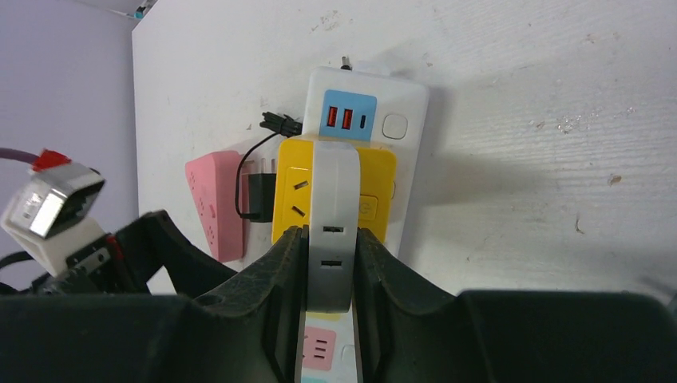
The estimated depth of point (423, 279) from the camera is 3.5 in.
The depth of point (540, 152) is 7.7 in.
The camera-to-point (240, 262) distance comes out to 16.9 in.
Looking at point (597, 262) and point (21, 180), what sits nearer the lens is point (597, 262).
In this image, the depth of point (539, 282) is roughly 7.7 in.
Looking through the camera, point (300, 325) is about 4.8 in away.
